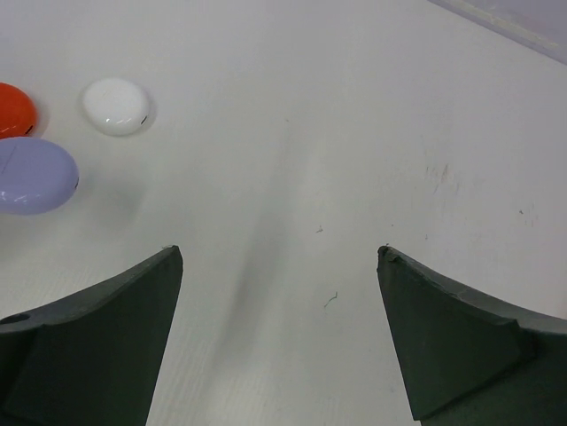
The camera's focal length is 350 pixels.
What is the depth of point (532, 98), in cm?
42.1
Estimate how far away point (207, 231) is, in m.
0.275
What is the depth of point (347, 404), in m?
0.260
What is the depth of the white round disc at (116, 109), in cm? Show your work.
Physical span ≈ 4.7 cm
Edges: (116, 77), (116, 135)
Span in pixels = 135 − 77 = 58 px
Distance = focal length × physical span / span in pixels = 350 × 4.7 / 58 = 28.4 cm
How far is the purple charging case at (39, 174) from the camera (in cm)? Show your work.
Physical span ≈ 4.2 cm
Edges: (39, 138), (39, 213)
Span in pixels = 213 − 138 = 75 px
Distance = focal length × physical span / span in pixels = 350 × 4.2 / 75 = 19.6 cm
